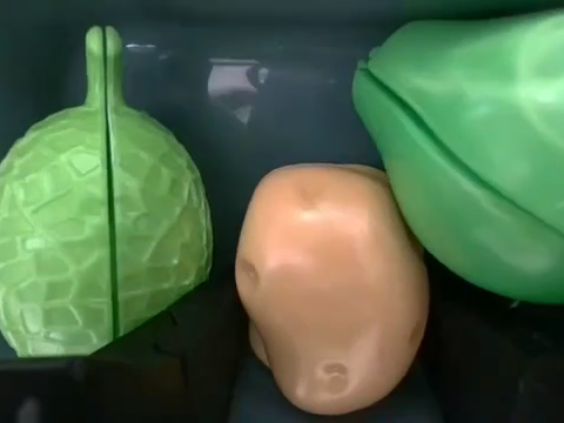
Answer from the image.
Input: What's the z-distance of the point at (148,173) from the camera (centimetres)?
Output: 8 cm.
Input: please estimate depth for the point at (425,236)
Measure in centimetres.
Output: 7 cm.
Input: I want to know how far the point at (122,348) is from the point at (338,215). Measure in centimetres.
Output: 4 cm.
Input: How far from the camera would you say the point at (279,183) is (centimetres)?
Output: 8 cm.
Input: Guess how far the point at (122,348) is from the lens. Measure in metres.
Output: 0.06 m.
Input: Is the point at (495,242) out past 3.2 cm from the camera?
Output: Yes.
